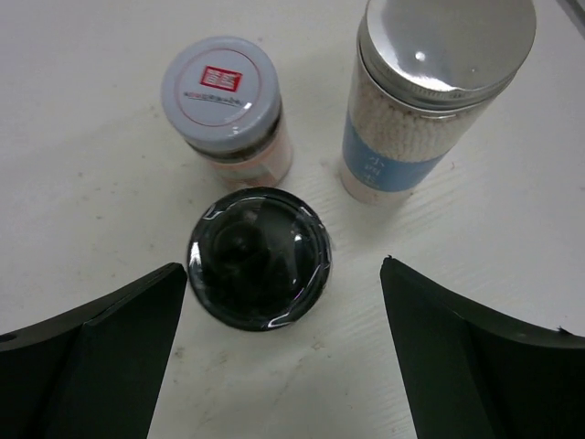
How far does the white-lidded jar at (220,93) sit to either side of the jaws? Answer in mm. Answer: left by 32 mm
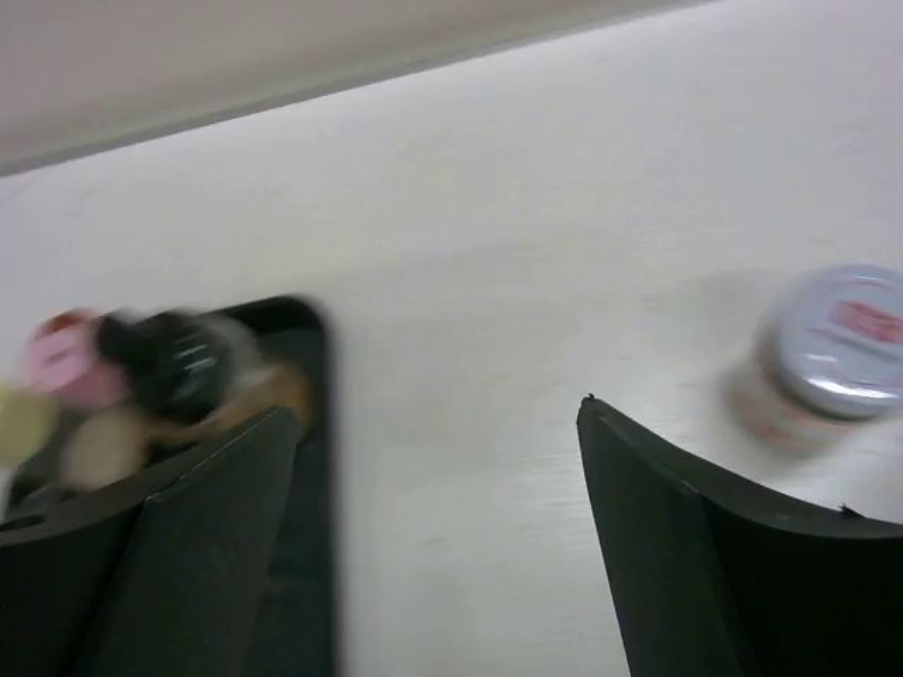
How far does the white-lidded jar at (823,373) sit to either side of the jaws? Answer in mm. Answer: right by 150 mm
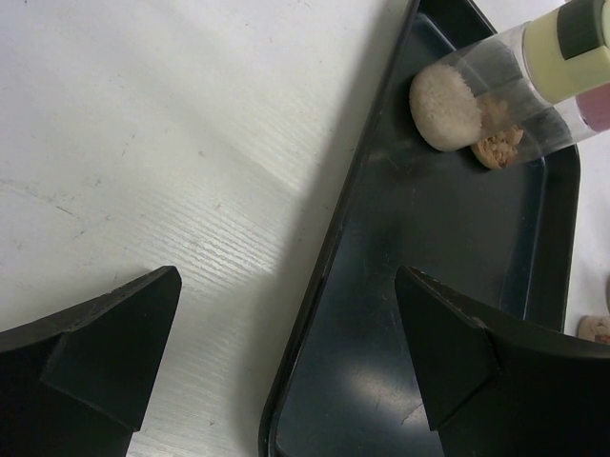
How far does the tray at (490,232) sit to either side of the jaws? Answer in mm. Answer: right by 160 mm
